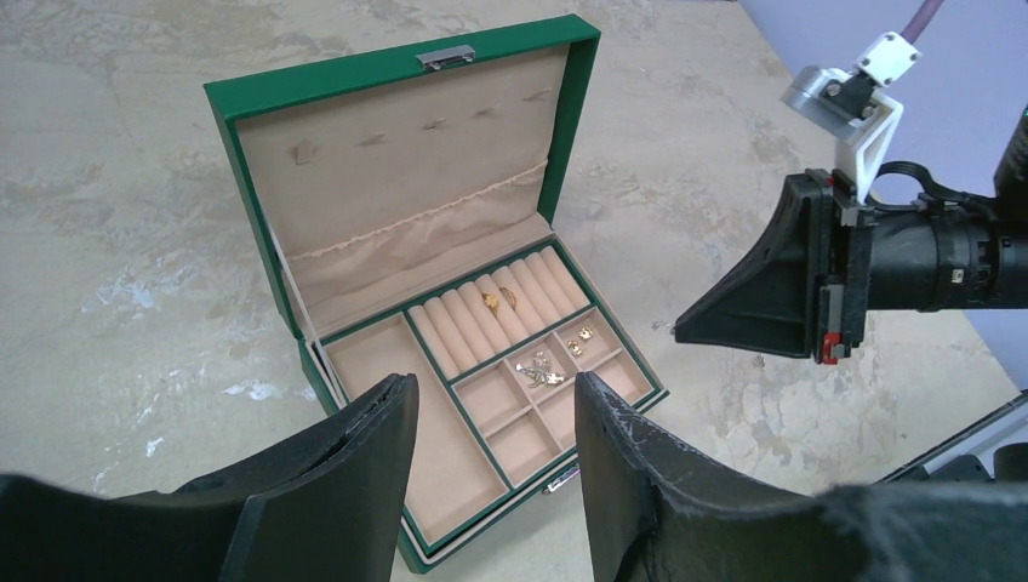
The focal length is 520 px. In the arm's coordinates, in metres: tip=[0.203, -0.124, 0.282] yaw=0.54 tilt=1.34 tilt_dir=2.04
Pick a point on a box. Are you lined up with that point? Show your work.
Box: pixel (398, 146)
Spot straight below the gripper: (404, 504)
Gap right in the image ≈ -0.039 m
Gap up in the image ≈ 0.178 m
Image right, in the arm's axes = (cos(yaw), sin(yaw)) = (cos(0.54), sin(0.54)) = (0.858, 0.514)
Image up, in the arm's axes = (-sin(yaw), cos(yaw)) = (-0.514, 0.858)
Move = gap right × image right + gap up × image up = -0.039 × (0.858, 0.514) + 0.178 × (-0.514, 0.858) = (-0.125, 0.133) m
Goal = tip + move = (0.203, -0.124) + (-0.125, 0.133) = (0.078, 0.009) m
Length of the move = √((-0.125)² + 0.133²) = 0.183 m
Lined up (within 0.02 m)? 0.183 ≥ 0.02, so no
